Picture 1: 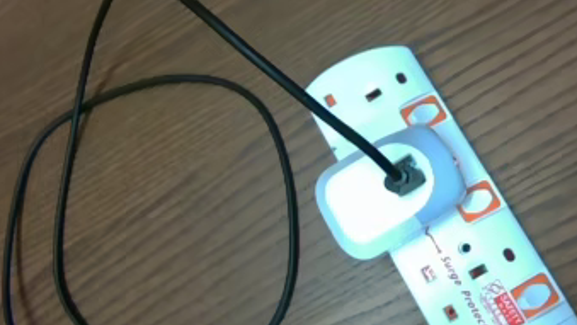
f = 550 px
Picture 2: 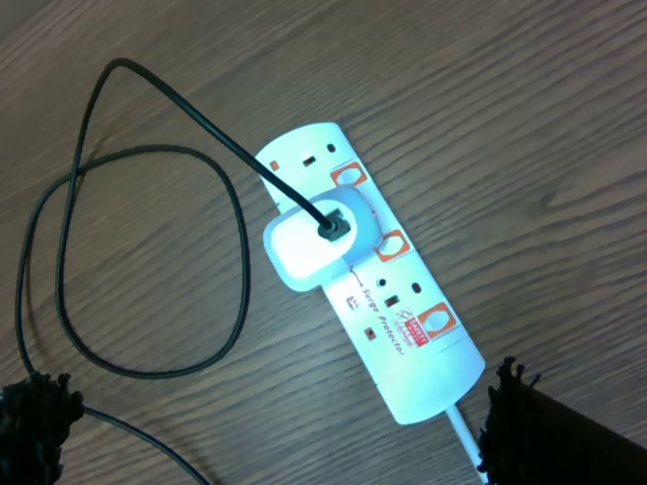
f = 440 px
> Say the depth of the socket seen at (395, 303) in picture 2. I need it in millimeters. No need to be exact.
Roughly 281 mm.
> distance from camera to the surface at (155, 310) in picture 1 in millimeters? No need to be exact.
Roughly 354 mm.
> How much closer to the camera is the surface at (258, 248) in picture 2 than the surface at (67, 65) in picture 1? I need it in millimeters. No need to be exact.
84 mm.
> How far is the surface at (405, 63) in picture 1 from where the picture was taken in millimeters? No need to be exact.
Roughly 301 mm.
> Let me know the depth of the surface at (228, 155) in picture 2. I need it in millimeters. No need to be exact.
Roughly 340 mm.
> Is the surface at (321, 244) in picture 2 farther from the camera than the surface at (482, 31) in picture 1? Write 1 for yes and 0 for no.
0
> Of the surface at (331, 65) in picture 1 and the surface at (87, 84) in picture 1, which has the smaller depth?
The surface at (331, 65) in picture 1.
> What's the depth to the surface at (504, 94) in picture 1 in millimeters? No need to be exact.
Roughly 301 mm.
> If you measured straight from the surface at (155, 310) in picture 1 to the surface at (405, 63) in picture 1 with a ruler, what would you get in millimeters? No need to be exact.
Roughly 216 mm.
